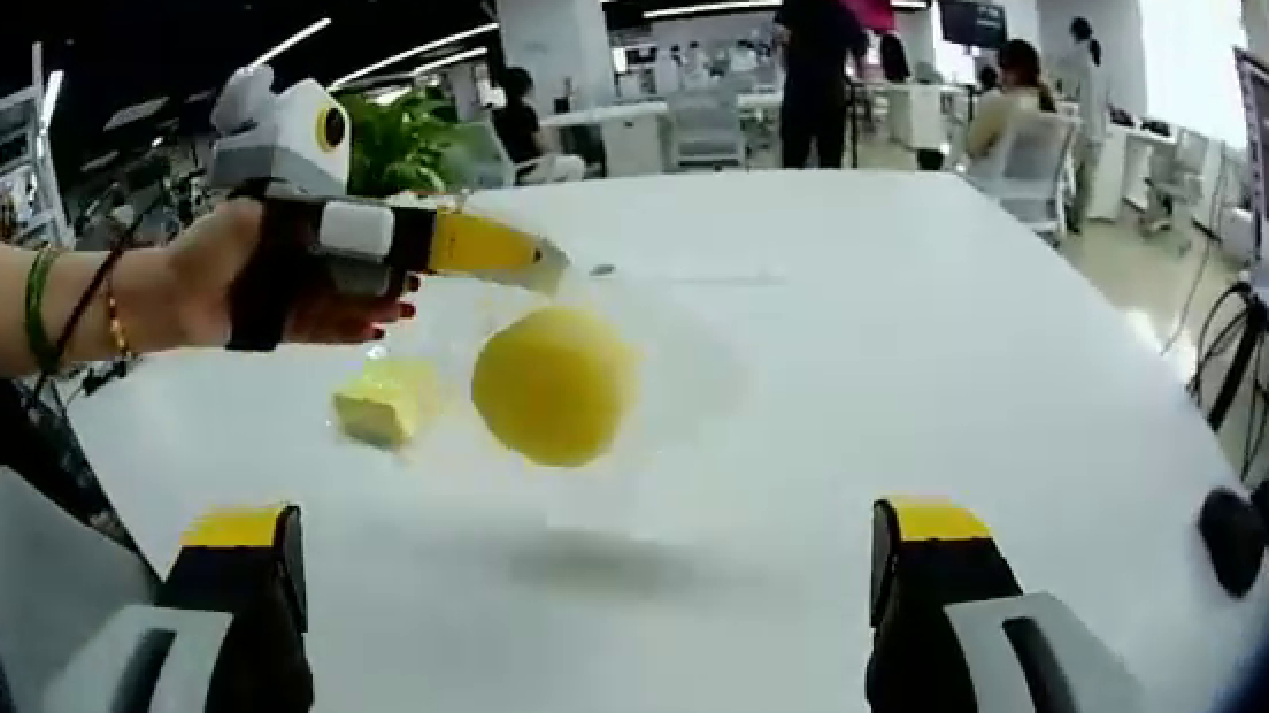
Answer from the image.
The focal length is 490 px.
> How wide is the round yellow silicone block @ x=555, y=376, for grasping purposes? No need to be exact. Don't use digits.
Seven centimetres
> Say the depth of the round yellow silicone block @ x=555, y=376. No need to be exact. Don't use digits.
Twenty-one centimetres
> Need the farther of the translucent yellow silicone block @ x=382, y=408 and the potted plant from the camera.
The potted plant
